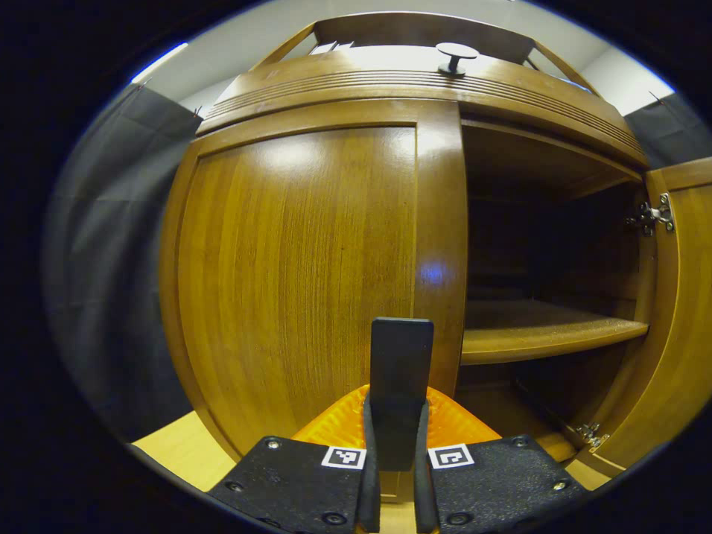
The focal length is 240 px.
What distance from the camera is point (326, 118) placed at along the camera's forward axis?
0.151 m

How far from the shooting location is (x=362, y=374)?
0.146m

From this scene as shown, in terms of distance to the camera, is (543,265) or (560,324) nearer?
(560,324)

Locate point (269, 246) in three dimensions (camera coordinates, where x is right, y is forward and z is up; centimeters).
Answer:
(-6.1, 15.9, 1.6)

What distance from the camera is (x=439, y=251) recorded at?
13.8 cm

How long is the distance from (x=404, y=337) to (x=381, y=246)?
2.60 inches

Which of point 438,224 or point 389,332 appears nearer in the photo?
point 389,332

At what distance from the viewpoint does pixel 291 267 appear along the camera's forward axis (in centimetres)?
15.6

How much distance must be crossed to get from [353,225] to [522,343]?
0.172 meters

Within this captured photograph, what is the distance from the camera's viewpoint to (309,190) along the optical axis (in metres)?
0.155

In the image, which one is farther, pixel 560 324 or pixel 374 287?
pixel 560 324

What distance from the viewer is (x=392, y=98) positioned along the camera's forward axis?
0.471 ft

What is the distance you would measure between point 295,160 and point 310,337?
0.143 m

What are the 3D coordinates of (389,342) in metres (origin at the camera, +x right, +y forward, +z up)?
(0.015, 0.109, -0.041)

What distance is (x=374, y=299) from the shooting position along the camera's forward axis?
0.480 feet

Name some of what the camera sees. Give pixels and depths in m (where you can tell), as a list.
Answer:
- dark flat bar handle [401,371]: 0.106 m
- brown wooden double-door shoe cabinet [434,80]
- wooden shelf [546,337]: 0.153 m

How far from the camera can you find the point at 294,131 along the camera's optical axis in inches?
6.11

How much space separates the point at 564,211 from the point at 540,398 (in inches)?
16.95
